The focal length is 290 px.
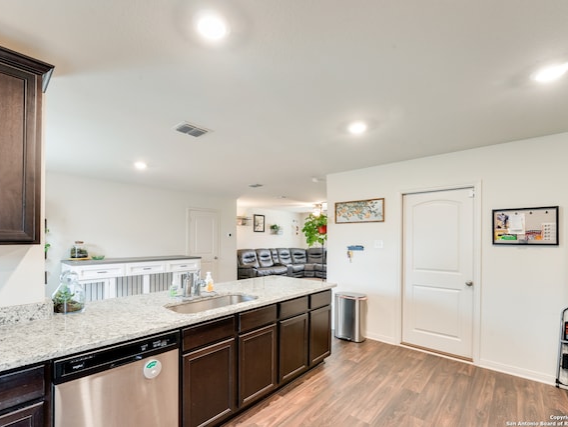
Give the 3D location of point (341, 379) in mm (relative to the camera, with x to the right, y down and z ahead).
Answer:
(548, 1587, 2841)

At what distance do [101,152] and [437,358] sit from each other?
14.6 ft

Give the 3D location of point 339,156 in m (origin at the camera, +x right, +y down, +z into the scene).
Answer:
(0.66, -0.68, 3.55)

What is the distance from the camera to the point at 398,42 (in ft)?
4.85

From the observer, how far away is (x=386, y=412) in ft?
7.70

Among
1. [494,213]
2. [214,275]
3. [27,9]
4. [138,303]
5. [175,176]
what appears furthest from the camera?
[214,275]

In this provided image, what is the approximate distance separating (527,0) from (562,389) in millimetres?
3209

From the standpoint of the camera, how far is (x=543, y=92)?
2.02 meters

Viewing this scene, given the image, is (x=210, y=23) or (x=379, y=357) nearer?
(x=210, y=23)

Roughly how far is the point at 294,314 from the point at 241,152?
6.08 ft

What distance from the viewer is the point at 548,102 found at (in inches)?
85.1

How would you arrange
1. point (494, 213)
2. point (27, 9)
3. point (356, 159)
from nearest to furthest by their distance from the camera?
point (27, 9) → point (494, 213) → point (356, 159)

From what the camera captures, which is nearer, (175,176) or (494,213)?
(494,213)

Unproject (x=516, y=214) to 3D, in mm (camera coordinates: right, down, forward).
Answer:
(2280, 10, 2989)

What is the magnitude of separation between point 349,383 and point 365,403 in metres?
0.32

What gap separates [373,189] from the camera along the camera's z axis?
13.2ft

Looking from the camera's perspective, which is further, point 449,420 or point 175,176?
point 175,176

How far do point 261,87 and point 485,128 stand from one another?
2.06 m

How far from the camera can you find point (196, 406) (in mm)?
1873

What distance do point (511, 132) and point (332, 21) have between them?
2.34m

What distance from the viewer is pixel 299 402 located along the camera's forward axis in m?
2.43

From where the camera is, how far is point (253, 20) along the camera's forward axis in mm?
1310

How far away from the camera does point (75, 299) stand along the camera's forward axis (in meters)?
1.88
